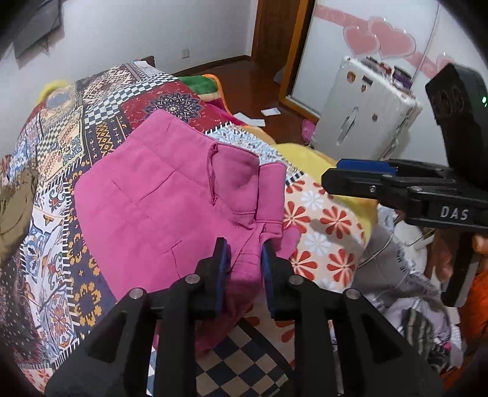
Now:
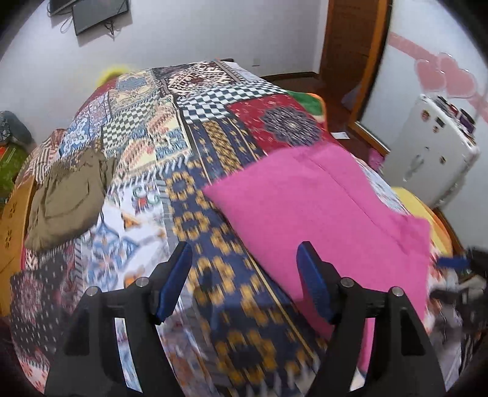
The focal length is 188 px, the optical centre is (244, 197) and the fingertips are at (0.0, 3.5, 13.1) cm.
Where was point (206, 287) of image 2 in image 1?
[75, 253]
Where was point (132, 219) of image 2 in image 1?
[50, 216]
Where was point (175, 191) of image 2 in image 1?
[73, 187]
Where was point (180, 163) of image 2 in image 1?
[77, 164]
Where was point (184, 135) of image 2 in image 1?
[80, 140]
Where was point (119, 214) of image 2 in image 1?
[42, 215]
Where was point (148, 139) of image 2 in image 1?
[59, 150]
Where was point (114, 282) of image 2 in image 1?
[38, 266]
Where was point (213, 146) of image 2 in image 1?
[98, 144]
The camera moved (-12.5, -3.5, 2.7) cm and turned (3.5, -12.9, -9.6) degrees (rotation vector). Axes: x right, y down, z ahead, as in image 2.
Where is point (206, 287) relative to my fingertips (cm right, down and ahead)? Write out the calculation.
Match in image 1: (75, 253)
Lens distortion: too large to triangulate
Depth: about 14.1 cm
Right of the camera: about -3.2 cm
Down from the camera: about 7.5 cm
Offset = (right, down, depth) - fingertips = (-3.2, 7.5, 14.1) - (0.0, 3.5, 13.1) = (-3.2, 4.0, 1.0) cm
Between the fingers? no
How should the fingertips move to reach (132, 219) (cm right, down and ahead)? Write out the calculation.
Match in image 1: (50, 216)
Lens distortion: too large to triangulate
Depth: about 21.5 cm
Right of the camera: about -14.8 cm
Down from the camera: about 2.9 cm
Offset = (right, down, depth) - fingertips = (-14.8, 2.9, 21.5) - (0.0, 3.5, 13.1) = (-14.8, -0.6, 8.4) cm
Between the fingers? no
